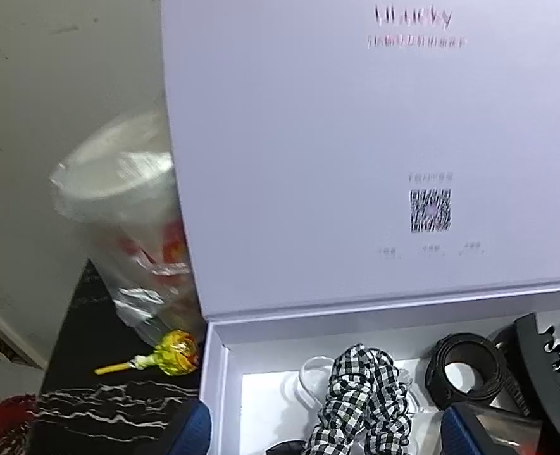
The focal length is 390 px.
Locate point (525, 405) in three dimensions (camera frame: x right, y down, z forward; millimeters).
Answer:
(126, 87, 155)

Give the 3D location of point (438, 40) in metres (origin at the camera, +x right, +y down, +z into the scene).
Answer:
(0.066, -0.087, 0.149)

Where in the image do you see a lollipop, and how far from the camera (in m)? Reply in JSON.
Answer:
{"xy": [173, 356], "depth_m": 0.220}

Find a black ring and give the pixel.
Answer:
(464,375)

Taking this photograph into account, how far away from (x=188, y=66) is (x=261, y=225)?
0.081 metres

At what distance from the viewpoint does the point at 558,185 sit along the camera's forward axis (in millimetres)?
155

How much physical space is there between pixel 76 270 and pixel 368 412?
510 mm

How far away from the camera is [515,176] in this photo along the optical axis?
0.158m

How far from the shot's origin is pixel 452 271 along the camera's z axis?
0.564 ft

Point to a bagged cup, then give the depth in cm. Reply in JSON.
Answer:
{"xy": [128, 211], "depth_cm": 17.8}

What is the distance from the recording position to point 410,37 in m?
0.150

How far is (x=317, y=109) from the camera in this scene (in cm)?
16.2

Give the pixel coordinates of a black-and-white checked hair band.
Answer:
(356, 432)

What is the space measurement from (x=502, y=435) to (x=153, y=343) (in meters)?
0.215

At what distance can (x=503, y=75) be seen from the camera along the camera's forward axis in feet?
0.485

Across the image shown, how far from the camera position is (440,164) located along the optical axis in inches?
6.33

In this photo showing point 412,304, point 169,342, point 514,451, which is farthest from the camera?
point 169,342

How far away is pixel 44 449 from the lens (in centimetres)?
20.3

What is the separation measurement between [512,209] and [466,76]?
0.066m

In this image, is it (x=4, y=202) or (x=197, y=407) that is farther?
(x=4, y=202)

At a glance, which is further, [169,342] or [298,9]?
[169,342]
